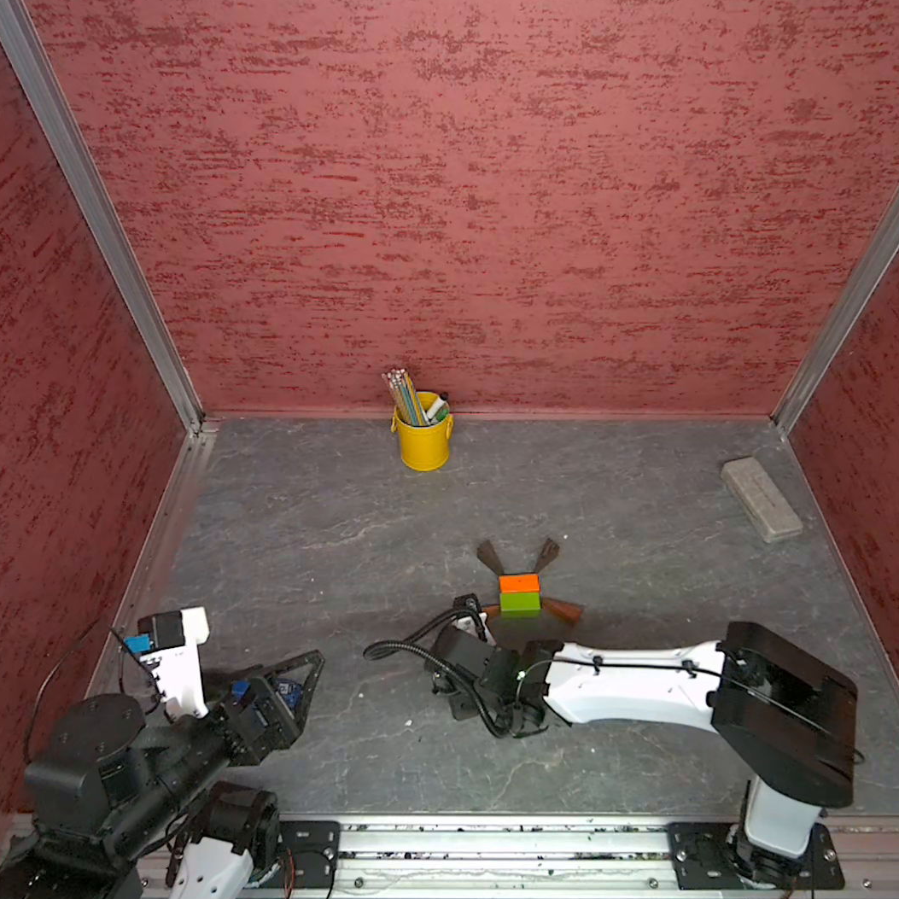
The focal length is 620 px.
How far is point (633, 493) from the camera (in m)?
1.127
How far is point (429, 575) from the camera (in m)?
1.011
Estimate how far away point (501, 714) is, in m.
0.652
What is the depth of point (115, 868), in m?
0.414
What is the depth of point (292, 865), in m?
0.741
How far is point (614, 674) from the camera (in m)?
0.562
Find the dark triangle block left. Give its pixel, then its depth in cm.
(487, 551), 101.3 cm
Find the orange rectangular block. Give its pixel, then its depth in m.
(509, 583), 0.972 m
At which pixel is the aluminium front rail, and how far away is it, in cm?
(377, 857), 76.5 cm
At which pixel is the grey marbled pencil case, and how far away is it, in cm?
(754, 490), 108.6 cm
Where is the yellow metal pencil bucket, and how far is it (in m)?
(424, 448), 1.119 m
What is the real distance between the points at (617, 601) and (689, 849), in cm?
35.1
